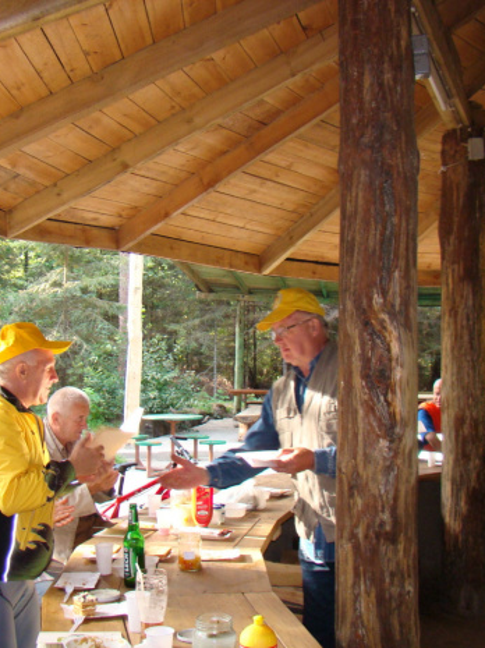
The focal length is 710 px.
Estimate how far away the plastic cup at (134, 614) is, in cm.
250.6
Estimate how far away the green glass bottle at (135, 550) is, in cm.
308.6
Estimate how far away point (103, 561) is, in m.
3.158
